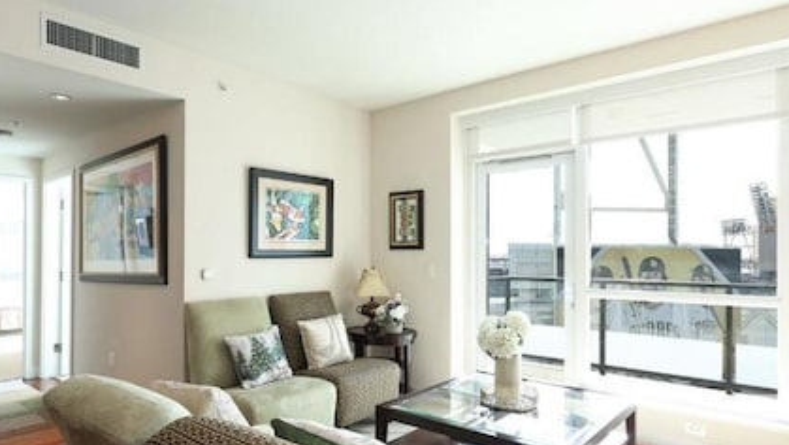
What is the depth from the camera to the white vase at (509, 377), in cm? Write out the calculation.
Edges: (510, 355), (509, 406)
Physical span across the line of sight ≈ 26.7 cm
Apparent span = √((510 − 509)² + (406 − 355)²) = 51 px
Focal length ≈ 500 px
Depth = focal length × physical span / apparent span = 500 × 26.7 / 51 = 261.8 cm
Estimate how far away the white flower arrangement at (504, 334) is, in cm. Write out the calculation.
Edges: (476, 335), (529, 335)
Physical span across the line of sight ≈ 27.1 cm
Apparent span = 529 − 476 = 53 px
Depth = focal length × physical span / apparent span = 500 × 27.1 / 53 = 255.7 cm
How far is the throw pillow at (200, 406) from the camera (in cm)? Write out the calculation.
Edges: (152, 387), (239, 406)
Physical span across the line of sight ≈ 28.9 cm
Apparent span = √((239 − 152)² + (406 − 387)²) = 89 px
Depth = focal length × physical span / apparent span = 500 × 28.9 / 89 = 162.4 cm
